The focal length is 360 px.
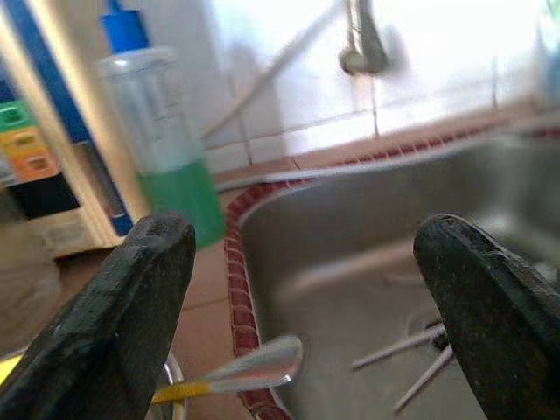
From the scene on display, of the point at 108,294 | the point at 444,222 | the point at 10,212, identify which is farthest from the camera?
the point at 10,212

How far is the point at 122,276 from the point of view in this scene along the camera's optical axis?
0.220ft

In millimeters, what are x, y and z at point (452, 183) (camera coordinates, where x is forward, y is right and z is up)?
(461, 223, 39)

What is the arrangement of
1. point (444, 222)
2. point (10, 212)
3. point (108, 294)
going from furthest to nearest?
point (10, 212) > point (444, 222) > point (108, 294)

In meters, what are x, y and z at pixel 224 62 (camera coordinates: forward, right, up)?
(0.437, -0.075, 0.189)

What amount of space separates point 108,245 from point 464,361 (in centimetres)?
31.0

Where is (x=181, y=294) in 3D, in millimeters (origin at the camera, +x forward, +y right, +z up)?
(90, -27, -21)

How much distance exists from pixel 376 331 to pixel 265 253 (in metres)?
0.156

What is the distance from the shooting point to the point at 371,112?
501 mm

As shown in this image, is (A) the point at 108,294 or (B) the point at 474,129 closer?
(A) the point at 108,294

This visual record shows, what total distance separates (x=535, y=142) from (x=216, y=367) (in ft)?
1.467

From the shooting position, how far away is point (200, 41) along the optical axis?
1.386ft

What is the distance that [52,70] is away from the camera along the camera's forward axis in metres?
0.249

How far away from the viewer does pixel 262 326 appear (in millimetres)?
252

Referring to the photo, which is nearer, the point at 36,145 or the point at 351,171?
the point at 36,145

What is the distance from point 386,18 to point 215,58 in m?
0.228

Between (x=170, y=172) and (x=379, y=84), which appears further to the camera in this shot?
(x=379, y=84)

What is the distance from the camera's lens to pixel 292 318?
0.418m

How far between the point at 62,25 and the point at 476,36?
0.504m

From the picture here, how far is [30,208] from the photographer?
287mm

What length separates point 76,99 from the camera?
0.261 meters

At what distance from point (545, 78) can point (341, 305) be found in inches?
15.41

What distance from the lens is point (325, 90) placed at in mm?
475
